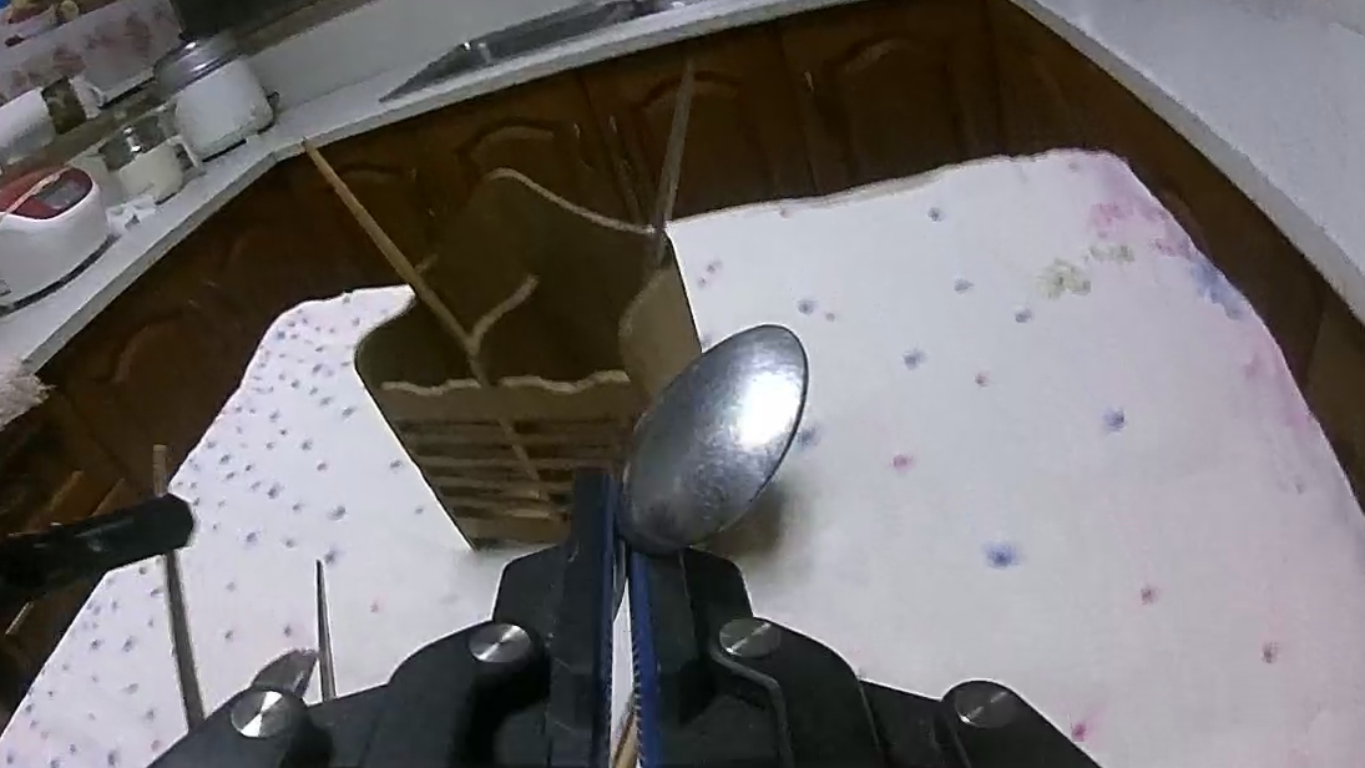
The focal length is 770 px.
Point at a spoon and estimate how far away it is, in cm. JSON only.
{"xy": [713, 439], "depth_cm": 10.8}
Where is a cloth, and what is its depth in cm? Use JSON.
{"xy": [1060, 473], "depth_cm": 31.9}
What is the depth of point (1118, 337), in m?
0.373
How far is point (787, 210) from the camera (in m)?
0.613
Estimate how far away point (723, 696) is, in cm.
7.7
